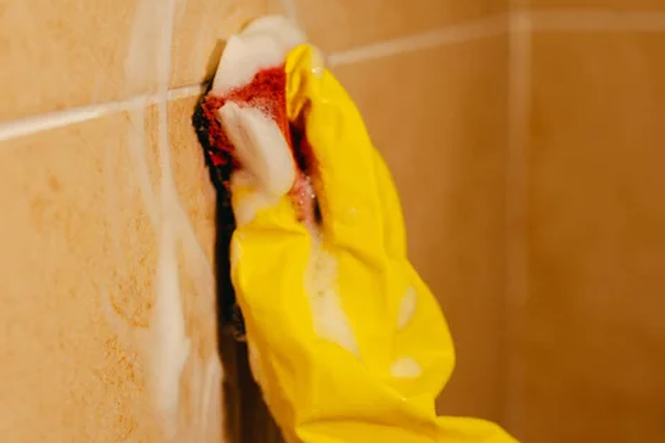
(1) So how far away from us is the cleaning sponge at <257, 117> in this picture?
Solution: I'd estimate 0.643 m.
(2) Give me the direct distance from the cleaning sponge at <257, 117> to the red sponge at <277, 111>.
Solution: About 0.019 m.
